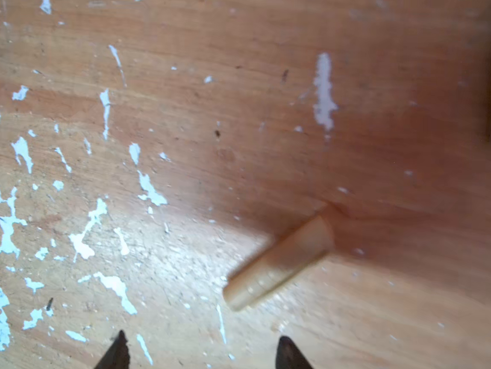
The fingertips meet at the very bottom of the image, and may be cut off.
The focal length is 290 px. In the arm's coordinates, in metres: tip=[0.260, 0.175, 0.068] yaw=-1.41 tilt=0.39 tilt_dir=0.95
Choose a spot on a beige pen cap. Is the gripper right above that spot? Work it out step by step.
Beige pen cap: pixel (281, 264)
Going straight down, the gripper lands at: (228, 275)
Gap right in the picture ≈ 0.025 m
Gap up in the picture ≈ 0.011 m
Picture right, in the arm's axes = (cos(yaw), sin(yaw)) = (cos(-1.41), sin(-1.41)) = (0.160, -0.987)
Picture up, in the arm's axes = (-sin(yaw), cos(yaw)) = (0.987, 0.160)
Move = gap right × picture right + gap up × picture up = 0.025 × (0.160, -0.987) + 0.011 × (0.987, 0.160) = (0.015, -0.023) m
Goal = tip + move = (0.260, 0.175) + (0.015, -0.023) = (0.275, 0.152) m
Length of the move = √(0.015² + (-0.023)²) = 0.027 m
Lined up (within 0.02 m)? 0.027 ≥ 0.02, so no
